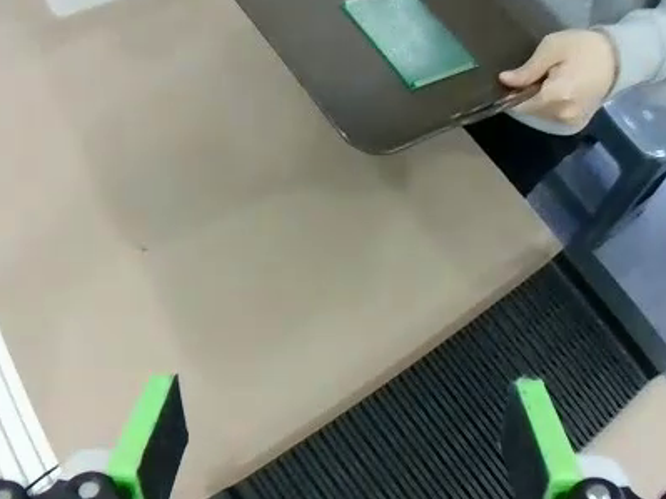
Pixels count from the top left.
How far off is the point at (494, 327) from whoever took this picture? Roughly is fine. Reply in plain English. The point at (494, 327) sits about 60 centimeters away.
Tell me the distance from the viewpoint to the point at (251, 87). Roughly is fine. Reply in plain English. The camera is 72 centimeters from the point at (251, 87).
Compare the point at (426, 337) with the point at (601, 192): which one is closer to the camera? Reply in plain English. Should be the point at (426, 337).
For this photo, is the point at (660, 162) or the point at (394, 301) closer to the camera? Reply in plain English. The point at (394, 301) is closer.
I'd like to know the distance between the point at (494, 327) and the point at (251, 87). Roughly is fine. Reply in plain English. About 41 centimeters, straight-line.
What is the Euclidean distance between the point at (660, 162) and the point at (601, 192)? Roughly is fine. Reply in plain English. Roughly 34 centimeters in a straight line.
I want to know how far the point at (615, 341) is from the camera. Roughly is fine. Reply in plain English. Maybe 61 centimeters.
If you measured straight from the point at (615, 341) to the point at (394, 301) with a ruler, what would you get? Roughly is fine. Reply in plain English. About 25 centimeters apart.
